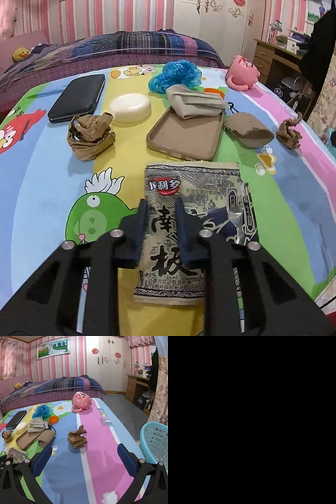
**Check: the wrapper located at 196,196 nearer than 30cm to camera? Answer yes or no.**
Yes.

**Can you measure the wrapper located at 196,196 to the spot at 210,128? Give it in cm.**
The estimated distance from the spot at 210,128 to the wrapper located at 196,196 is 11.2cm.

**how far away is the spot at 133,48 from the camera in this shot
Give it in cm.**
The distance from the camera to the spot at 133,48 comes out to 77.3cm.

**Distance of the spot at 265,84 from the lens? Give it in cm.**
Seen from the camera, the spot at 265,84 lies at a depth of 157.4cm.

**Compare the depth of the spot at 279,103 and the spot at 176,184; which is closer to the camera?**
Comparing how far the spot at 279,103 and the spot at 176,184 are from the camera, the nearer is the spot at 176,184.

